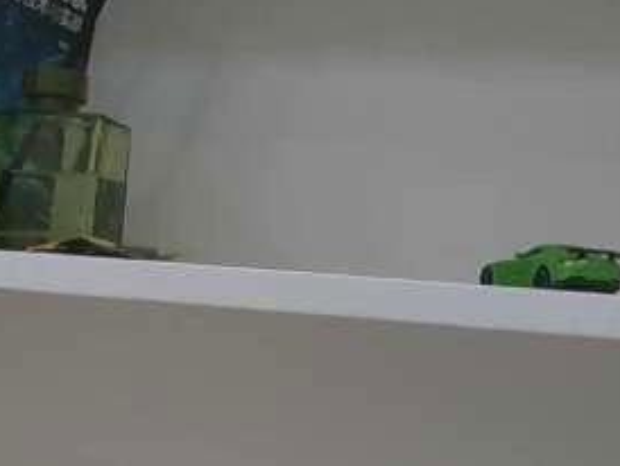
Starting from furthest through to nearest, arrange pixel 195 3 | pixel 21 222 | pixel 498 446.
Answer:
pixel 195 3 > pixel 498 446 > pixel 21 222

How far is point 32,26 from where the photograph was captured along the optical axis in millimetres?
581

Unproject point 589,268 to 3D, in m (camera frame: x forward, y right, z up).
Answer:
(0.421, 0.125, -0.017)

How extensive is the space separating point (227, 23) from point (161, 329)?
8.73 inches

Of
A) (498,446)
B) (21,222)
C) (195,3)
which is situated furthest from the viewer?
(195,3)

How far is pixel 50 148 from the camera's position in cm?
51.7

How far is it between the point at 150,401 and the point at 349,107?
249mm

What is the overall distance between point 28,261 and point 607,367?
0.39 metres

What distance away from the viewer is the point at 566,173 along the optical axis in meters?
0.61

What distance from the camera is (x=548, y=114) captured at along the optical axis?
0.61m

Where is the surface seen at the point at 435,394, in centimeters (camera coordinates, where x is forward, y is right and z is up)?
(60.5, 8.3, -11.0)

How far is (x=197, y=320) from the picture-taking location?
62.6cm

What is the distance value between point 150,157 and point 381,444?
0.856 feet

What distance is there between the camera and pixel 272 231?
0.63 m

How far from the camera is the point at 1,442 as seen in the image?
0.63m

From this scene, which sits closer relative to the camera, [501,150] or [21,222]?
[21,222]

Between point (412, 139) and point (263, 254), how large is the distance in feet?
0.42

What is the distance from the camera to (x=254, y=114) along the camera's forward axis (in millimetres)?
635

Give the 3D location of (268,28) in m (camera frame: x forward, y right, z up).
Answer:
(0.640, -0.032, 0.143)

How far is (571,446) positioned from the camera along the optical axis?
59.3cm

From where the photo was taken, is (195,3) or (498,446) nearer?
(498,446)

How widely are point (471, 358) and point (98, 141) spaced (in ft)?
0.93
